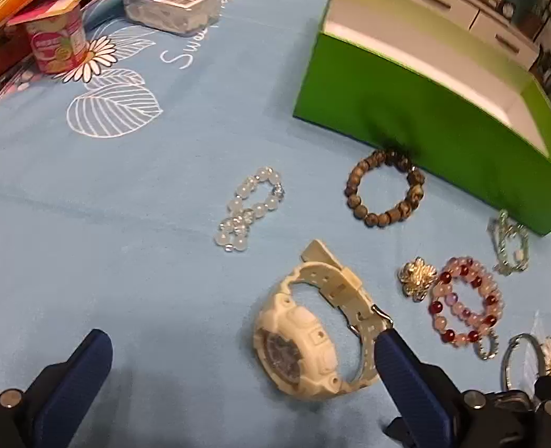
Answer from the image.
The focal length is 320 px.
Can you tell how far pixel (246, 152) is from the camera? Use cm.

20.6 centimeters

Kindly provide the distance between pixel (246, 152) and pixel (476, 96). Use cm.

33.3 centimeters

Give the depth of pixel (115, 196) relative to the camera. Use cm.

17.1 centimeters

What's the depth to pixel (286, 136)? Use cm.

22.0 centimeters

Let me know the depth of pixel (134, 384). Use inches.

5.0 inches

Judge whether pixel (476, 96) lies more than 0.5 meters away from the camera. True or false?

false

